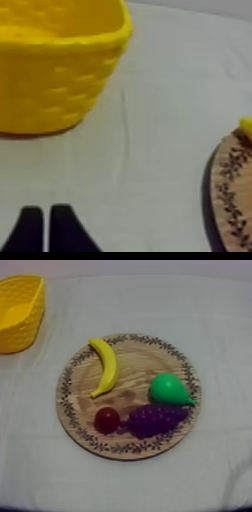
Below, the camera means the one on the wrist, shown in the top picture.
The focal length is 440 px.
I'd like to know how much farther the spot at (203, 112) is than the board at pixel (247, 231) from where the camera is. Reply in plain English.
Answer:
My estimate is 14.3cm.
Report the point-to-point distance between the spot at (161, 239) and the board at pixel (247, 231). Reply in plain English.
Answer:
approx 8.2cm
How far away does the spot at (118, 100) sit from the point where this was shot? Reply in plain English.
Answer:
It's roughly 49.5cm from the lens.
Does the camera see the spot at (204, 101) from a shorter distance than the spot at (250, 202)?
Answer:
no
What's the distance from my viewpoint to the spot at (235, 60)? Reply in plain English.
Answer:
I'd say 64.1cm.
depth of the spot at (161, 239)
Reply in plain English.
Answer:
35.6cm, roughly.
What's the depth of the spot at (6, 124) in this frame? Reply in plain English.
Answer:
It's roughly 38.8cm from the lens.
